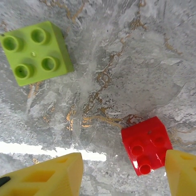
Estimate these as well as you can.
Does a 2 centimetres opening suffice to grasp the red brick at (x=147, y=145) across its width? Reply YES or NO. NO.
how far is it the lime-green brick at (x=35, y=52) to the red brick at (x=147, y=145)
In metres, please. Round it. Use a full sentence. The estimated distance from the red brick at (x=147, y=145) to the lime-green brick at (x=35, y=52) is 0.09 metres.
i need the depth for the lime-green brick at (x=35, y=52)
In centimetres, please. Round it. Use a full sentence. Looking through the camera, the lime-green brick at (x=35, y=52) is about 9 centimetres away.
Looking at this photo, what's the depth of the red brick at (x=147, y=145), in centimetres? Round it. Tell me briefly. The depth of the red brick at (x=147, y=145) is 11 centimetres.
